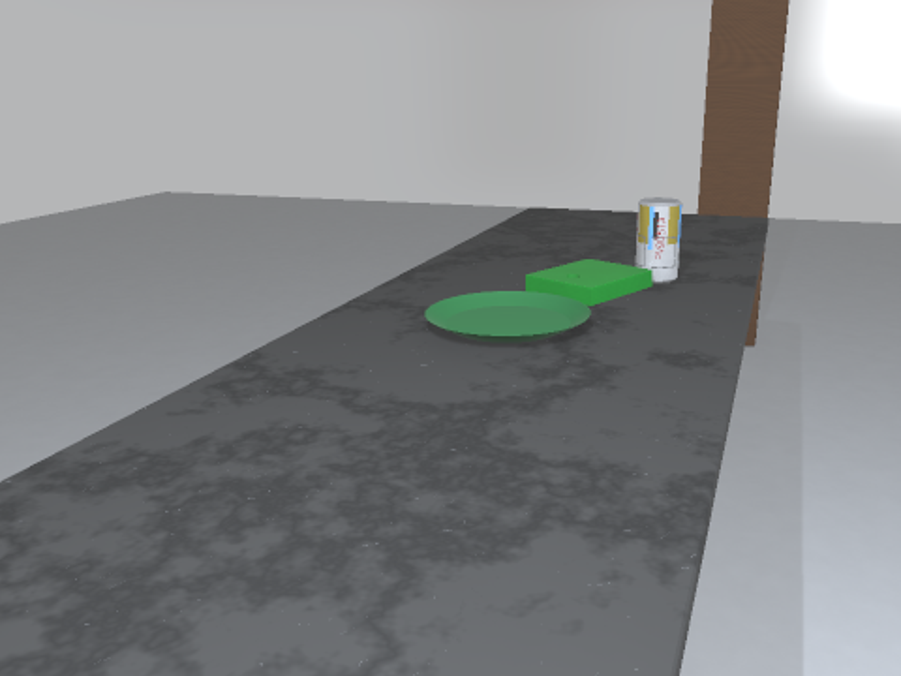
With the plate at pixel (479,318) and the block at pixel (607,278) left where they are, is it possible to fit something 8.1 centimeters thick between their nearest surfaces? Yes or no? no
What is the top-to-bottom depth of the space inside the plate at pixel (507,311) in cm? 1.4 centimeters
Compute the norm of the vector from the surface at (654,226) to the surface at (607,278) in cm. 12.4 centimeters
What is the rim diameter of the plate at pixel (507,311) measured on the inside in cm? 20.9 centimeters
